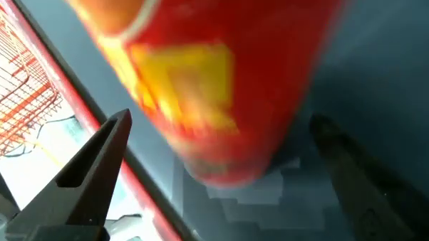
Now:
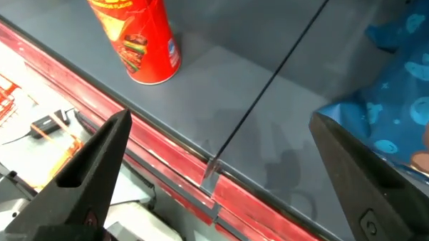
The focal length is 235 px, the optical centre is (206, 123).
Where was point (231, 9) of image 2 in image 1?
[369, 66]
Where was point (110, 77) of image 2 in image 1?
[153, 148]
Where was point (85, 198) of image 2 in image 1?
on the gripper
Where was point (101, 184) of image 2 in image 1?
on the gripper
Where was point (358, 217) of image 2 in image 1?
on the gripper
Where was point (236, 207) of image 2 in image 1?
out of view
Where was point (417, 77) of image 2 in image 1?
out of view
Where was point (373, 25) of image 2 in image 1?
out of view
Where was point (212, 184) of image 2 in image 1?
out of view
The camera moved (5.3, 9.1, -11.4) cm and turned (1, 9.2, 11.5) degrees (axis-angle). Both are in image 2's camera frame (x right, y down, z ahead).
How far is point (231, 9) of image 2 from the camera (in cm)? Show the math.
Match in image 1: (369, 66)
Lens distortion: small
Without the rotation = (369, 66) rotated by (-1, -9.2, -11.5) degrees = (306, 50)
Shift in x = 306 − 231 = 75 px
Pixels from centre = 306 − 206 = 100 px
Depth = (focal length × move right − pixels from centre × move ahead) / shift = (235 × 5.3 − 100 × (-11.4)) / 75 = (1245.5 − (-1140)) / 75 = 2385.5 / 75 = 31.8 cm
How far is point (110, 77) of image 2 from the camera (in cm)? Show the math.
Match in image 1: (153, 148)
Lens distortion: small
Without the rotation = (153, 148) rotated by (-1, -9.2, -11.5) degrees = (119, 168)
Shift in y = 168 − 77 = 91 px
Pixels from centre = 168 − 123 = 45 px
Depth = (focal length × move down − pixels from centre × move ahead) / shift = (235 × 9.1 − 45 × (-11.4)) / 91 = (2138.5 − (-513)) / 91 = 2651.5 / 91 = 29.1 cm
